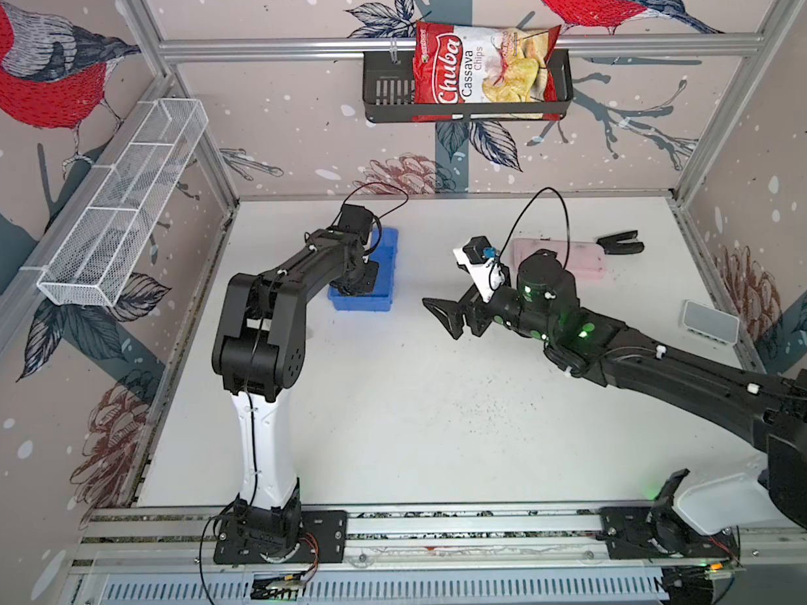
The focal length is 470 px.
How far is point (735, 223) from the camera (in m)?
1.102
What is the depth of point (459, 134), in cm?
114.9
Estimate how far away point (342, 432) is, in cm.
86.1
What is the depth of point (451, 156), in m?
1.197
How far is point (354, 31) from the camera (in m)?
0.958
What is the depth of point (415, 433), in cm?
86.0
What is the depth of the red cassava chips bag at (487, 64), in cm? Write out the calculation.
Real span ≈ 13.7 cm
Edges: (487, 25), (487, 103)
Apparent span = 103 − 25 = 78 px
Depth = focal length × real span / apparent span = 470 × 13.7 / 78 = 82.6 cm
